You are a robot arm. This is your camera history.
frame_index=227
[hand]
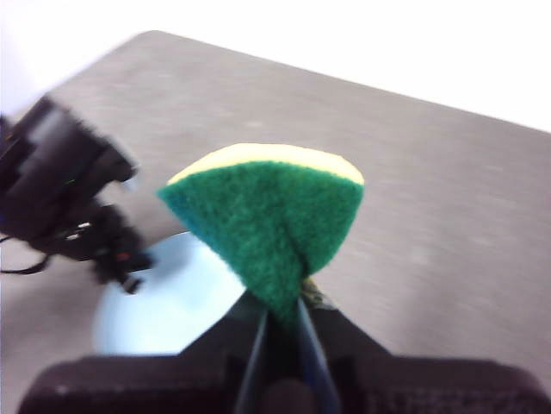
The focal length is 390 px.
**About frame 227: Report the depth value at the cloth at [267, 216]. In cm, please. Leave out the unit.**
10.4

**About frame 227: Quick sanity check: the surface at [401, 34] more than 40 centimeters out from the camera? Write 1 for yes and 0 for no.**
1

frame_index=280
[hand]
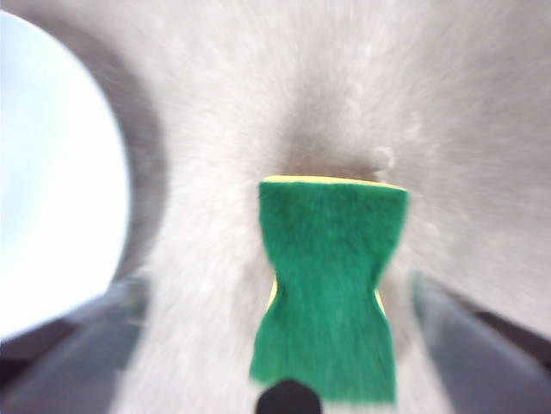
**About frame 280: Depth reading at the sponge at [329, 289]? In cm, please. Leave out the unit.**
16.9

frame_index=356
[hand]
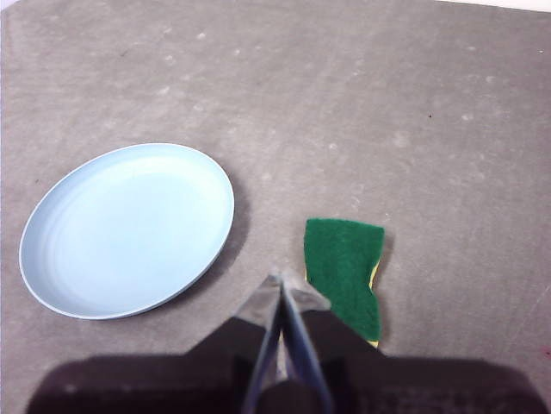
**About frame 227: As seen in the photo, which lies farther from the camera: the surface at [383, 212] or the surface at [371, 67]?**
surface at [371, 67]

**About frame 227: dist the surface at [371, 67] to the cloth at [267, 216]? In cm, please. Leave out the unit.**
68.8

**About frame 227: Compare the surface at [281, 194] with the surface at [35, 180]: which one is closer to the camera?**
surface at [281, 194]

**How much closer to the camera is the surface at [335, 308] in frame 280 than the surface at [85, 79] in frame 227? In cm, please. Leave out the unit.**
62.2

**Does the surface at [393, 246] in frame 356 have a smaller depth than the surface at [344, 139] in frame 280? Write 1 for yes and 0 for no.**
0

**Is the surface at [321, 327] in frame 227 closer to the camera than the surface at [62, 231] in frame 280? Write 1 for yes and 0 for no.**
1

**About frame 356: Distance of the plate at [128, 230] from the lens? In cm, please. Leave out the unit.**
37.9

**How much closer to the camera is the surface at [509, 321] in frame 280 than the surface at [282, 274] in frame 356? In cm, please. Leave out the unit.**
3.0

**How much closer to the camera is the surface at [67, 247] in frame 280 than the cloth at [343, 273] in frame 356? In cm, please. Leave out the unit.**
9.1

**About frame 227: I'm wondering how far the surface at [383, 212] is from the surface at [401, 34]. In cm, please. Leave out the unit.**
31.7

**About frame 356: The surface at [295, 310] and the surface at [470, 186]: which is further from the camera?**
surface at [470, 186]

